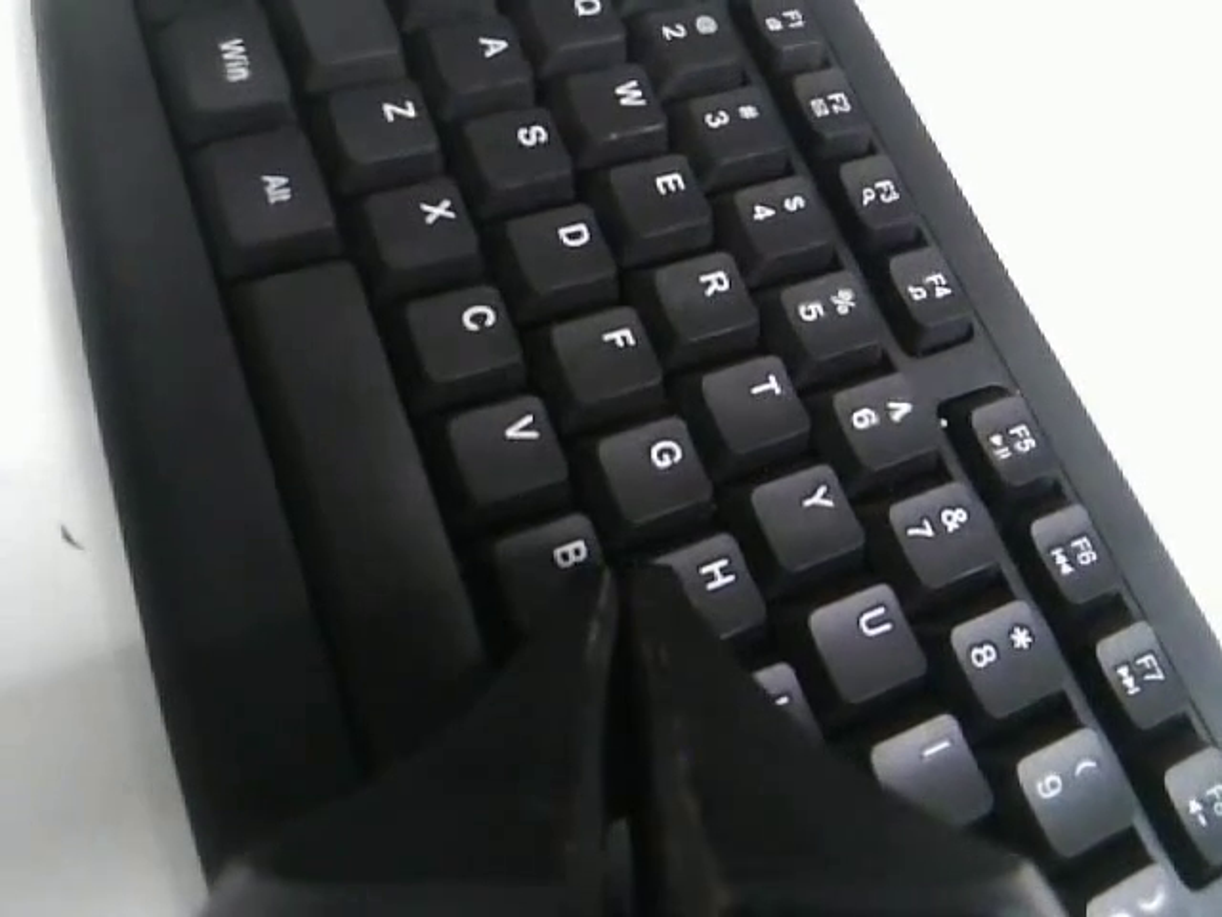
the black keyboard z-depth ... 13.6 cm
